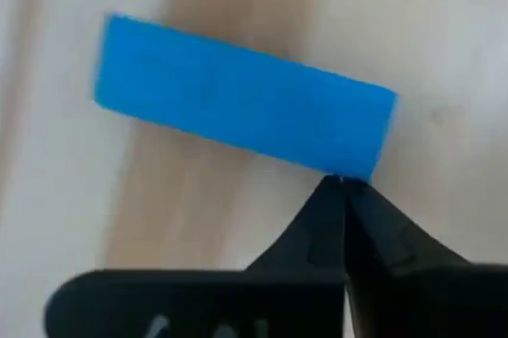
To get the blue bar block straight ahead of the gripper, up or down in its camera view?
Up.

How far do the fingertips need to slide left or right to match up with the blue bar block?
Left 2.0 centimetres.

